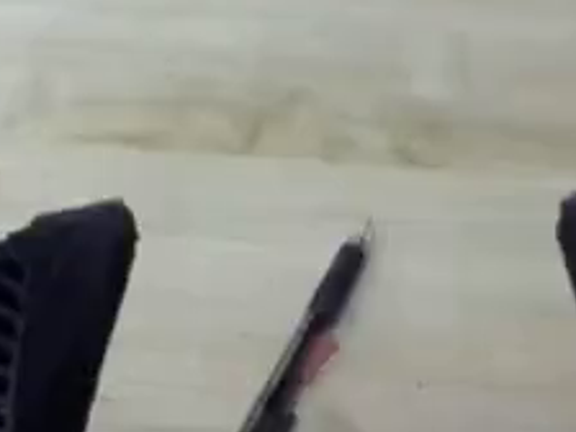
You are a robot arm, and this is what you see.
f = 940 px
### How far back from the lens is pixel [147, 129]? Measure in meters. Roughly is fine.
Estimated at 0.45 m.

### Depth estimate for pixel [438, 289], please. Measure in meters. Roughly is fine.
I'd estimate 0.38 m.

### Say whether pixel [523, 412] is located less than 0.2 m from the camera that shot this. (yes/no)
no

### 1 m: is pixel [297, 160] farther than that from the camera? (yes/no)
no

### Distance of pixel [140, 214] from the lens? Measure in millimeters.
Maybe 417 mm.

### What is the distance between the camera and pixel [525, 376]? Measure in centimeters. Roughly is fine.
Roughly 36 cm.

